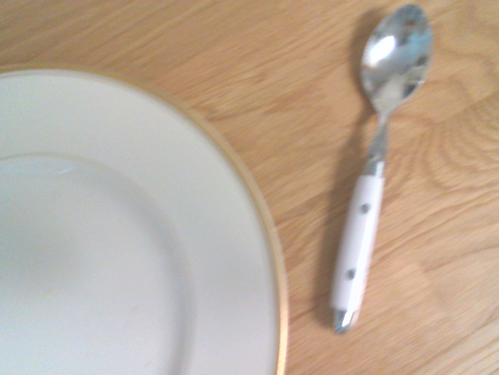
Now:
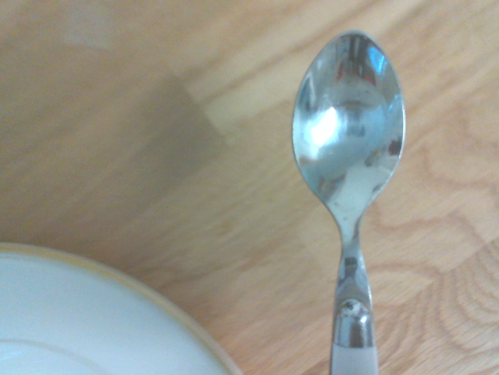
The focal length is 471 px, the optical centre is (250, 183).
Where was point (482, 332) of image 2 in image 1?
[459, 176]
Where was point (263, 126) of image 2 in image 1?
out of view
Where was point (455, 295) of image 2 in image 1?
[441, 146]
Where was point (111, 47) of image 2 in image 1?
out of view
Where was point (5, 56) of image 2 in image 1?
out of view
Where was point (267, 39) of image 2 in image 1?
out of view
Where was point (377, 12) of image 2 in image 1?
out of view
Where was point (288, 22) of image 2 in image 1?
out of view
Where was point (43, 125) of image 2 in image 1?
out of view
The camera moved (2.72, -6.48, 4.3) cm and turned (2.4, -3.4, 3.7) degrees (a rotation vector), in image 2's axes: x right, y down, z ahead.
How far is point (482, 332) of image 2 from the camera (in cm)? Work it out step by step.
In image 1: (459, 176)
Lens distortion: small
Without the rotation = (459, 176) rotated by (-2.4, 3.4, -3.7) degrees = (493, 181)
Parallax in y = 181 - 332 = -151 px
Pixels from centre = 181 - 183 = -2 px
Depth = (focal length · move down - pixels from centre · move ahead) / parallax = (471 · (-6.48) - (-2) · 4.3) / (-151) = (-3052.08 - (-8.6)) / (-151) = -3043.48 / (-151) = 20.2 cm
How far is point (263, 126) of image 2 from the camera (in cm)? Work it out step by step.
In image 1: out of view, so can't triangulate
Depth by eye ≈ 21.5 cm
